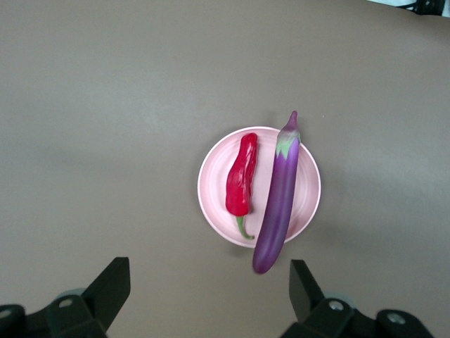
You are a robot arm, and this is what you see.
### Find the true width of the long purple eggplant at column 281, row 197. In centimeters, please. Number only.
3.7

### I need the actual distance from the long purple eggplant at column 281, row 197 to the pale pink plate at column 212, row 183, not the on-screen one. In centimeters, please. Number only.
12.0

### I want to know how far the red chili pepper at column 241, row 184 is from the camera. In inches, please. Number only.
16.9

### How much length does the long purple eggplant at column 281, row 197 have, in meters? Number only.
0.250

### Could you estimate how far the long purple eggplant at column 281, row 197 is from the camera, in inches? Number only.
16.0

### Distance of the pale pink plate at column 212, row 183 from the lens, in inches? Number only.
18.1

